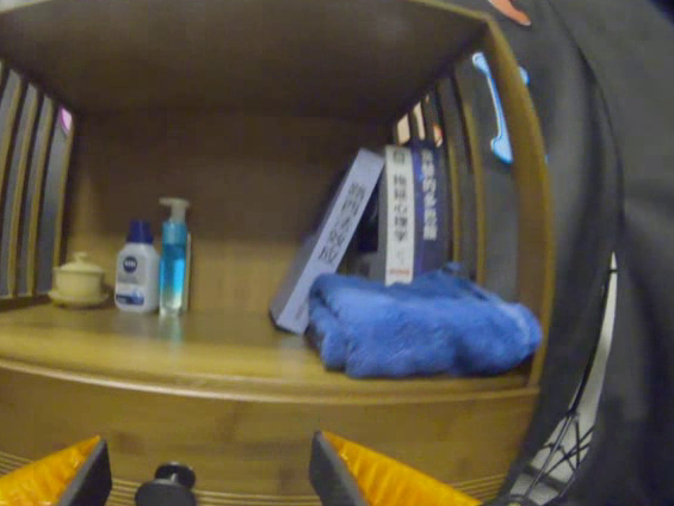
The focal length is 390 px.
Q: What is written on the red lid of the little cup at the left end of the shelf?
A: The lid is cream, with no visible writing.
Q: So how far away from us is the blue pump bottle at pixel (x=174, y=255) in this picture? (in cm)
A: Roughly 50.6 cm
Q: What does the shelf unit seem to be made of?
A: It seems to be made of wood or bamboo.
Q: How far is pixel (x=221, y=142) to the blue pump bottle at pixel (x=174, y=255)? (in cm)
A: Roughly 24.2 cm
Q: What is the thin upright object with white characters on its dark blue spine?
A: It is a book.
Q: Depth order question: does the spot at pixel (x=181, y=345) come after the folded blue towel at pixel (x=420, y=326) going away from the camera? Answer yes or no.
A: Yes
